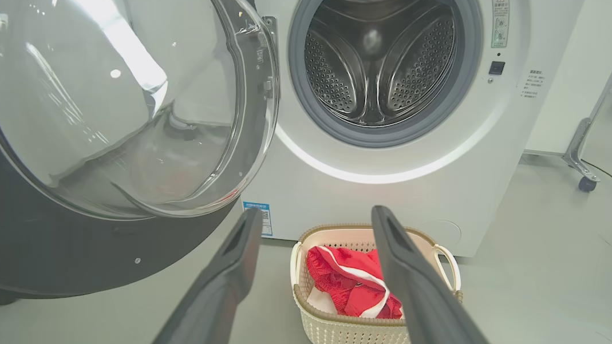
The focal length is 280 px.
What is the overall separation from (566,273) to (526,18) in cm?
61.1

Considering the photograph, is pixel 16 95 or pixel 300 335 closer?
pixel 16 95

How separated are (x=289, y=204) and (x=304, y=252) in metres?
0.12

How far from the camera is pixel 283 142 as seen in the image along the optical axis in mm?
547

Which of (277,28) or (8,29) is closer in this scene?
(8,29)

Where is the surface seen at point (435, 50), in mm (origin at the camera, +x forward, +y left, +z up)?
(716, -339, 319)

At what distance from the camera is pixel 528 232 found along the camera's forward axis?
763mm

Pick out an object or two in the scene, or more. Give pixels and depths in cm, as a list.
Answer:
- washing machine (381,194): 57.9 cm

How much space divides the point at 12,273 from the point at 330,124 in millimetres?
461

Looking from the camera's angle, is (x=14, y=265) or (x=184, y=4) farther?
(x=184, y=4)

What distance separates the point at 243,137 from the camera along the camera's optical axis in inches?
15.91

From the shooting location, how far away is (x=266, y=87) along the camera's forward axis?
36.8 cm

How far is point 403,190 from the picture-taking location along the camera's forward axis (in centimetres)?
56.6

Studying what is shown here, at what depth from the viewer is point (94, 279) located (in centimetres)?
26.8

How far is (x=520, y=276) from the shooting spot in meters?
0.64

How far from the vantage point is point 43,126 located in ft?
0.63

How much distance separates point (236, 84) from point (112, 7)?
0.18 metres

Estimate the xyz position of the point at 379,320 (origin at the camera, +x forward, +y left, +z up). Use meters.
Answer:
(0.376, -0.097, -0.200)
